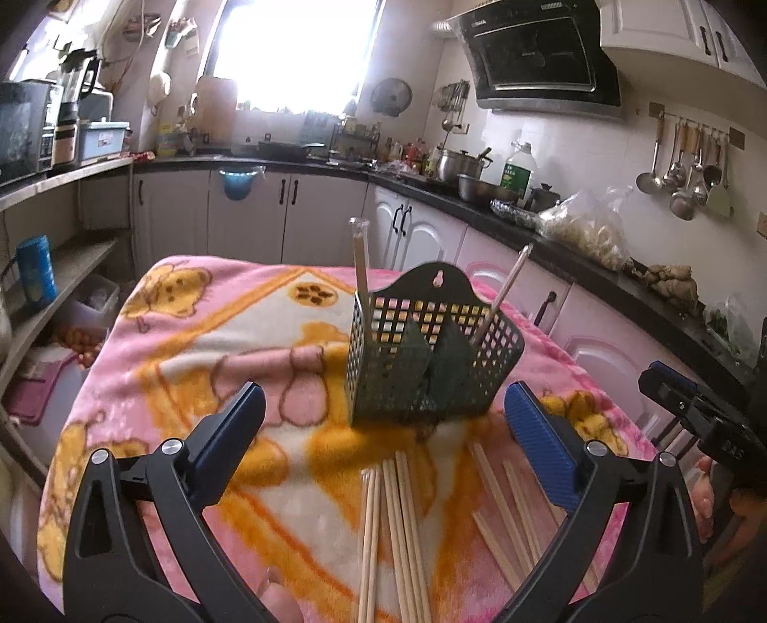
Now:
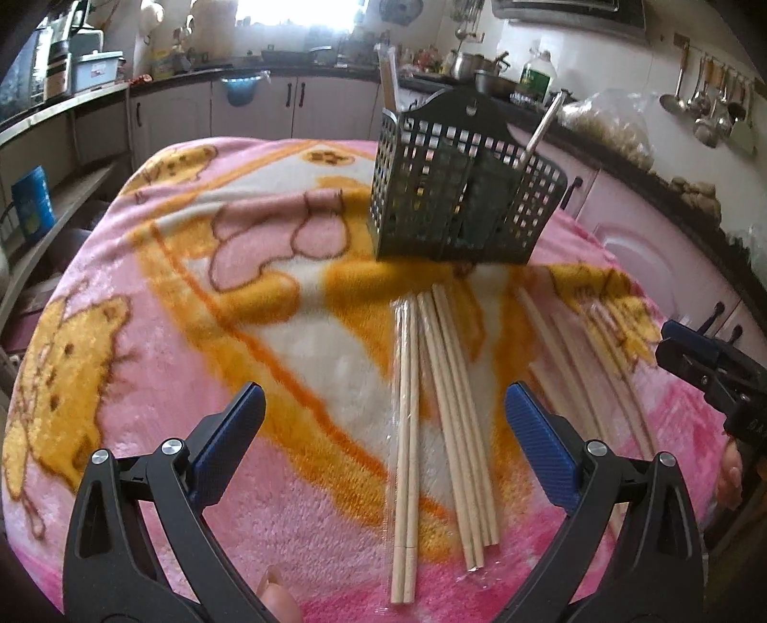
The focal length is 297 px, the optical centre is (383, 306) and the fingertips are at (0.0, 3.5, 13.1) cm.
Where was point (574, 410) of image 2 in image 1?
[510, 546]
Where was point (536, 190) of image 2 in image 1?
[498, 348]
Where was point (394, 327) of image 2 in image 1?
[362, 491]
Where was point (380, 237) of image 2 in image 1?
[353, 410]
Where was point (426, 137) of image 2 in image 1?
[395, 312]
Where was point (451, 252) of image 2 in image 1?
[415, 414]
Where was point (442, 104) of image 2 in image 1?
[410, 280]
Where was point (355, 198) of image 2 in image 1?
[335, 357]
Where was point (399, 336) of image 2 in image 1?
[365, 498]
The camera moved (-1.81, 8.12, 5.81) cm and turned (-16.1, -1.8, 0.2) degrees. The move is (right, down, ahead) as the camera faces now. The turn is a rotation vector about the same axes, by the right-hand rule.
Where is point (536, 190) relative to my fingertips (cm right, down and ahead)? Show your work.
In image 1: (498, 348)
Lens distortion: too large to triangulate
Depth by eye ≈ 23.6 cm
Right of the camera ≈ 14.4 cm
Down from the camera ≈ -10.8 cm
From the fingertips = (right, down, depth) − fingertips = (14.4, -10.8, 23.6) − (0.0, 3.5, 13.1) = (14.4, -14.3, 10.5) cm
Between the fingers? no
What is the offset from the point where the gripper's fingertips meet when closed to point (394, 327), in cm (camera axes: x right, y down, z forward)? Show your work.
In image 1: (362, 491)
Lens distortion: too large to triangulate
Depth by eye ≈ 20.5 cm
Right of the camera = (x − centre x) × depth ÷ focal length = (394 − 383) × 20.5 ÷ 297 = 0.8 cm
Down from the camera = (y − centre y) × depth ÷ focal length = (327 − 306) × 20.5 ÷ 297 = 1.4 cm
From the fingertips = (right, down, depth) − fingertips = (0.8, 1.4, 20.5) − (0.0, 3.5, 13.1) = (0.8, -2.1, 7.4) cm
Between the fingers? no
